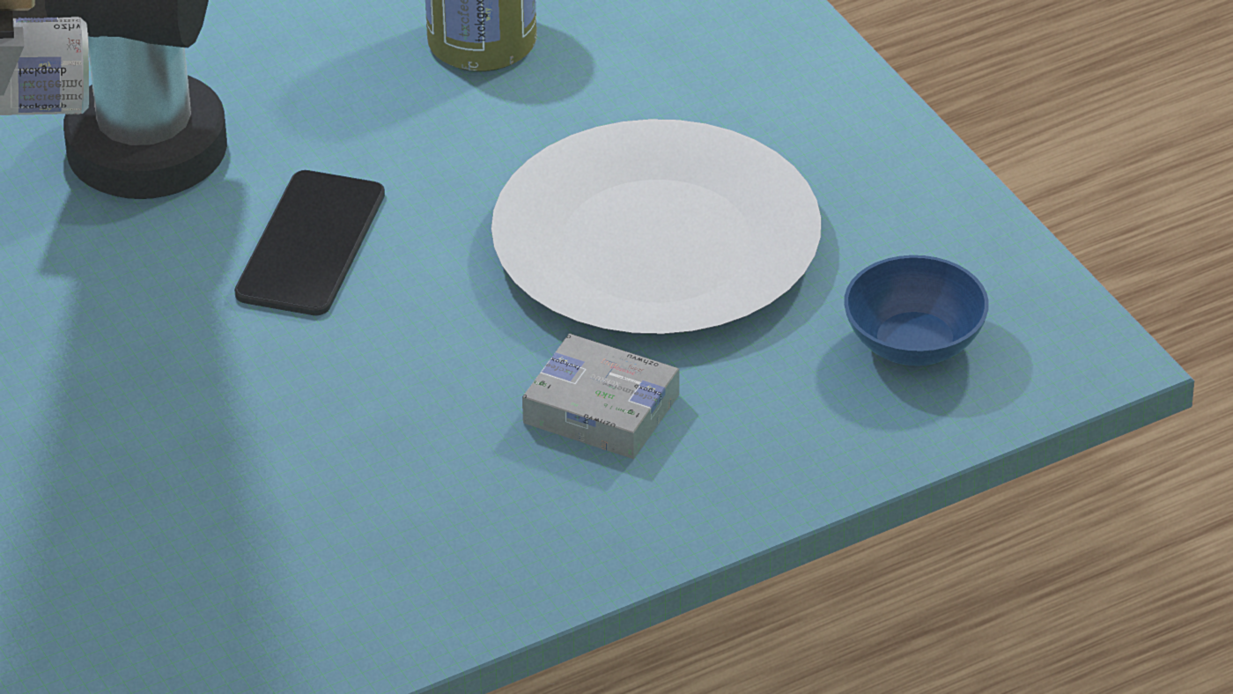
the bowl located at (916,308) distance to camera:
3.4 metres
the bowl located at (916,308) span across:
0.1 metres
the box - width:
0.1 metres
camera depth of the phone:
3.5 metres
